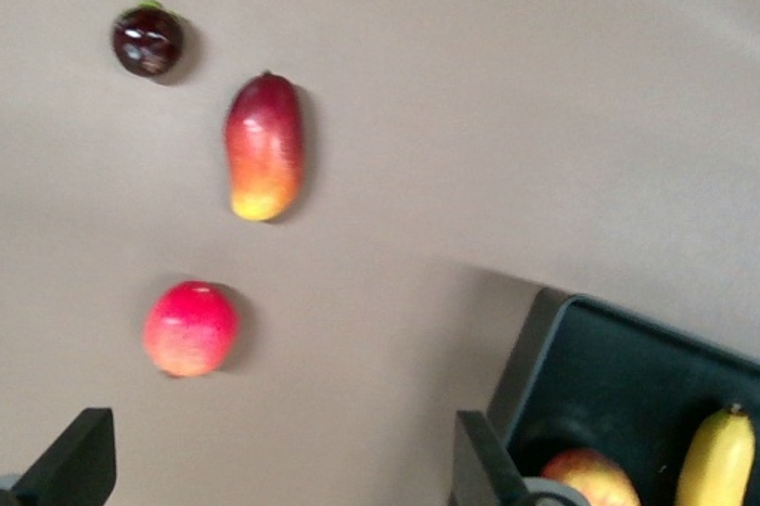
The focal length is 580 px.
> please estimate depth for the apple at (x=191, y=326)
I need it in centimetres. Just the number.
47
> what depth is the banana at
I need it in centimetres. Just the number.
43
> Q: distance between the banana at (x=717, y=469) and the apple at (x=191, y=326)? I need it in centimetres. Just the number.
42
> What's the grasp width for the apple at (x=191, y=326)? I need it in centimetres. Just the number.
8
